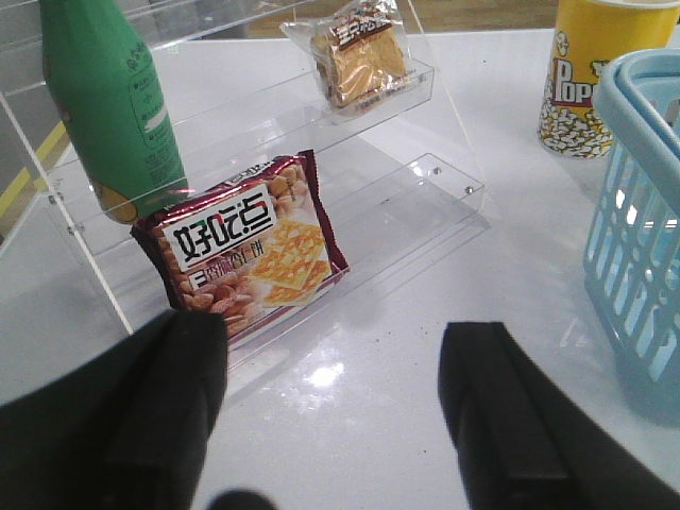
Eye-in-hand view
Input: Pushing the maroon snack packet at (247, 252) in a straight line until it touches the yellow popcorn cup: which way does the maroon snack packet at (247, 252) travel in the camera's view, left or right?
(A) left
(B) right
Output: (B)
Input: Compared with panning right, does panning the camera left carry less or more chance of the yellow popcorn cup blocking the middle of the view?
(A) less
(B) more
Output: (A)
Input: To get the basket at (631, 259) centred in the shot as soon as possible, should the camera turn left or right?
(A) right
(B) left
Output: (A)
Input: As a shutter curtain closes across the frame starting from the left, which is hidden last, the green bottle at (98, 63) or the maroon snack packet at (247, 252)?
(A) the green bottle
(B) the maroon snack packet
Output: (B)
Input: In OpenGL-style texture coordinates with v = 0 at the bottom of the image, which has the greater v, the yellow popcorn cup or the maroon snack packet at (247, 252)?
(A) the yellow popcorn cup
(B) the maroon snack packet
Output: (A)
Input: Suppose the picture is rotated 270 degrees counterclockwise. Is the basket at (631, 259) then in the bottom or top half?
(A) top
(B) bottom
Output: (B)
